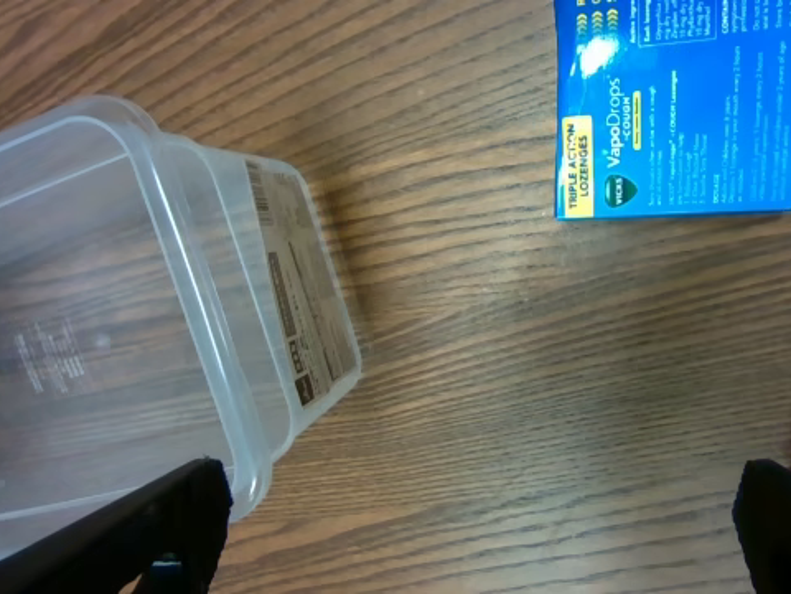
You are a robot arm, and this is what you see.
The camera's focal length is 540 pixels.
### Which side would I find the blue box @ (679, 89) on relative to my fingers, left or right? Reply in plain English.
Relative to the gripper, the blue box @ (679, 89) is on the right.

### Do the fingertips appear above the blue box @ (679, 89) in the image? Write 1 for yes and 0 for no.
0.

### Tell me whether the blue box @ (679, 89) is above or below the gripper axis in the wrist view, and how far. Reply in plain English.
Measured in the wrist cam image, the blue box @ (679, 89)'s vertical distance from the end effector's aim line is 0.060 m up.

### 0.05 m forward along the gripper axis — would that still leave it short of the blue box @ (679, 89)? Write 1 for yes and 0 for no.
1

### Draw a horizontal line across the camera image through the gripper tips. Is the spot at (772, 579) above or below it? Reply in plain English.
The spot at (772, 579) appears below the gripper tips in the camera image.

